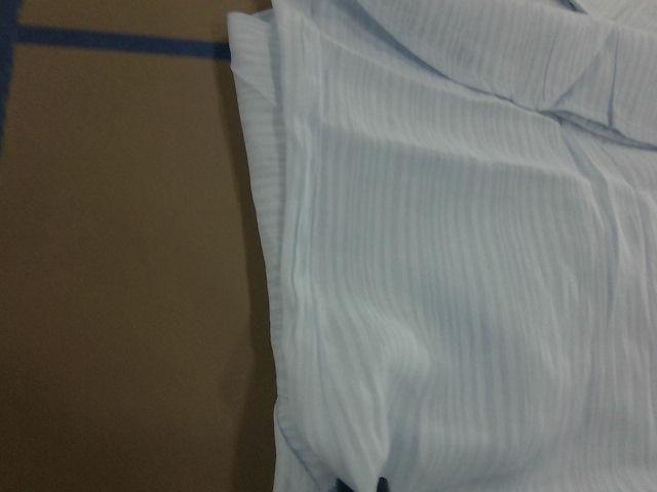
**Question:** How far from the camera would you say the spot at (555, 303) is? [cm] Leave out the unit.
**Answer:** 23.7

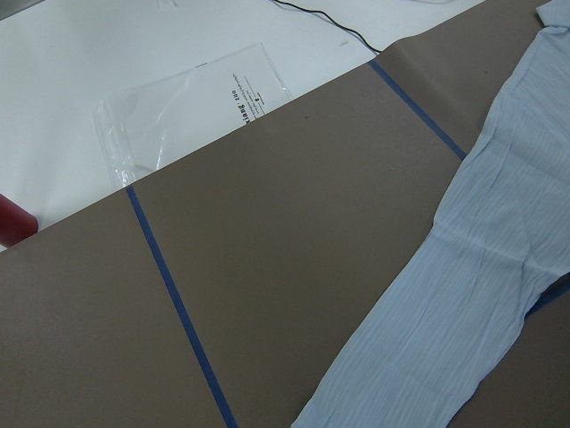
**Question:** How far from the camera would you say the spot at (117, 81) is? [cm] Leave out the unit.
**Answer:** 82.2

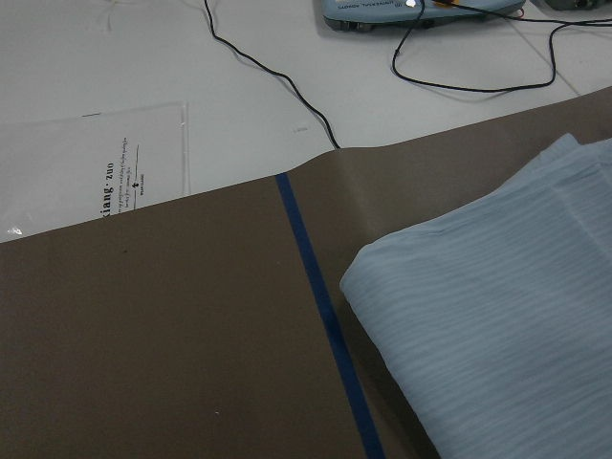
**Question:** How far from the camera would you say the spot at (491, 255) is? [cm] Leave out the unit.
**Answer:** 31.9

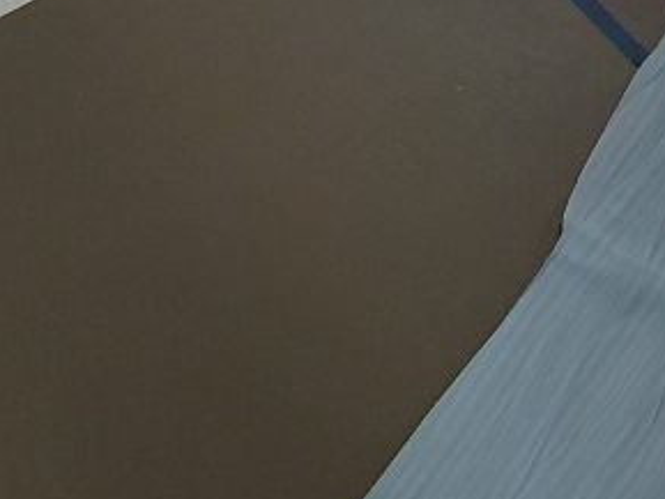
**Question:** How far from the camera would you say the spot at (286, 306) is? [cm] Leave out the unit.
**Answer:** 50.5

